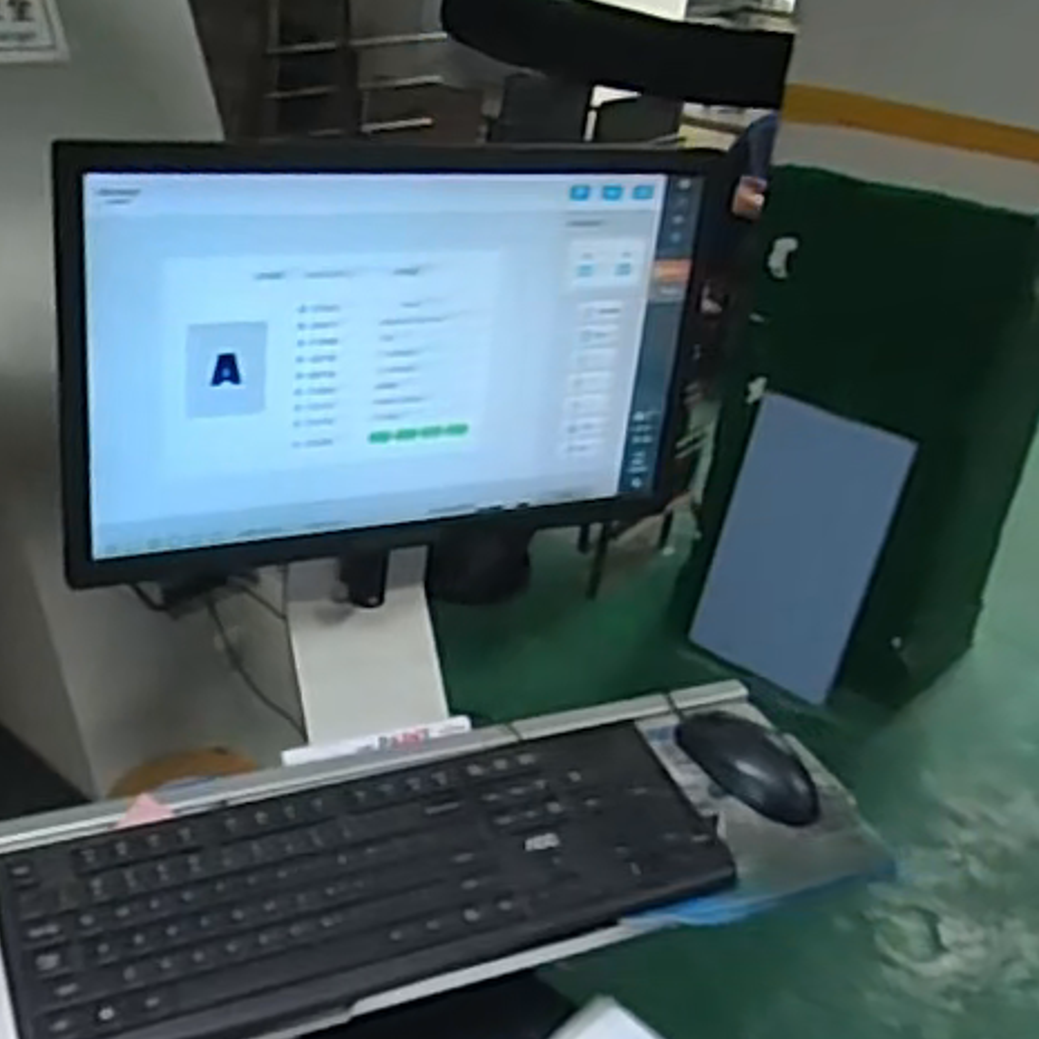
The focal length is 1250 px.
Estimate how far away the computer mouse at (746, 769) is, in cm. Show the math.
Edge pixels: (692, 713), (814, 822)
Physical span ≈ 11.9 cm
Span in pixels = sqrt((814 - 692)^2 + (822 - 713)^2) = 164 px
Distance from the camera = focal length * physical span / span in pixels = 1250 * 11.9 / 164 = 90.7 cm
